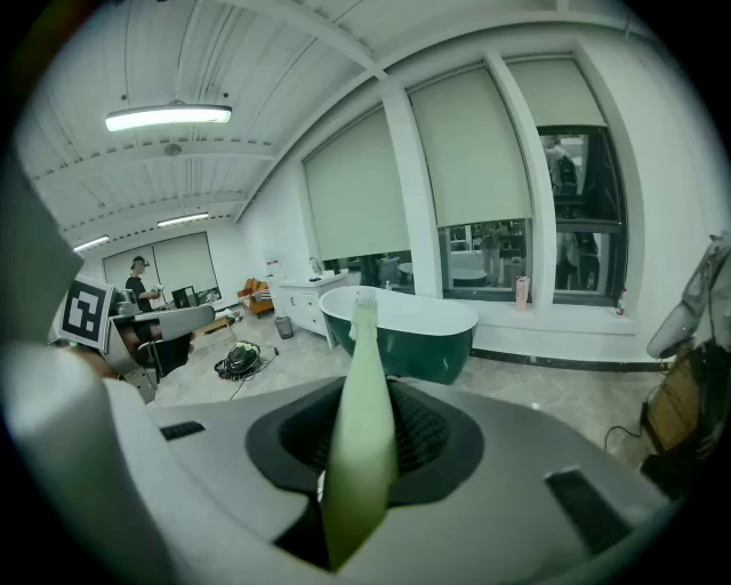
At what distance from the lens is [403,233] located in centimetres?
158.8

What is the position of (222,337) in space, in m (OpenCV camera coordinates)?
(-2.677, 0.894, 2.575)

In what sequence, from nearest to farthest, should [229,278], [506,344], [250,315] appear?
[506,344] → [250,315] → [229,278]

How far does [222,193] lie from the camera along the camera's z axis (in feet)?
9.393

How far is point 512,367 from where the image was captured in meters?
1.054

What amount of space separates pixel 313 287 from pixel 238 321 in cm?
299.3

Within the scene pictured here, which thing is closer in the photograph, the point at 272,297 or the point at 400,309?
the point at 400,309

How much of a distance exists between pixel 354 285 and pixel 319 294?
731mm

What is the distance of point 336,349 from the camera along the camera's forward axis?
1856mm

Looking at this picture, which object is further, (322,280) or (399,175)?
(322,280)

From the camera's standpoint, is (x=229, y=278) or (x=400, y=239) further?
(x=229, y=278)

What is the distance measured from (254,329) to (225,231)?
388.3 cm

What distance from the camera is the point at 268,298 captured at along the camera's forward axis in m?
3.270

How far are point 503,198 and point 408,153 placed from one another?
826 mm

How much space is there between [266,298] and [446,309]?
10.907 ft

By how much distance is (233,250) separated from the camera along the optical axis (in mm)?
4613

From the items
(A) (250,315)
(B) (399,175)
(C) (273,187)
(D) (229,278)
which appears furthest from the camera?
(D) (229,278)

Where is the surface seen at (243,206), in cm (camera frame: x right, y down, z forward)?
(-309.2, -209.7, 354.5)

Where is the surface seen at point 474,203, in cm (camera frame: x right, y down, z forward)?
(84.1, -66.7, 113.3)

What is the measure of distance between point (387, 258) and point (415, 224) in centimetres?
78.0

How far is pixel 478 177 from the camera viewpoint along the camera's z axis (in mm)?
1047

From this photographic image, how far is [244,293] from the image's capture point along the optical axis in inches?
167.57

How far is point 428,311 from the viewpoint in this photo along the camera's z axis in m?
1.425
